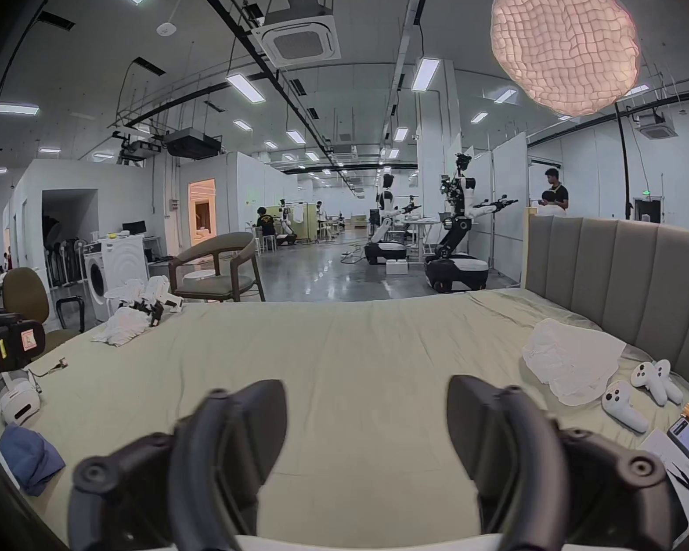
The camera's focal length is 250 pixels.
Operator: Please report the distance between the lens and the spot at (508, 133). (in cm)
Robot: 607.2 cm.
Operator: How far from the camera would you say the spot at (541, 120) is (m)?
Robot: 5.118 m.
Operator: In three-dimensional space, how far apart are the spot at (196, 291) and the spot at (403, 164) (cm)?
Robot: 727.9 cm.
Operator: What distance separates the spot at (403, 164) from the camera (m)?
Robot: 7.144 m.
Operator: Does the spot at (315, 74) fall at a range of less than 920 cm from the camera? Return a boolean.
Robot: True
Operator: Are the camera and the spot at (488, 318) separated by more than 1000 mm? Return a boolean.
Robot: False
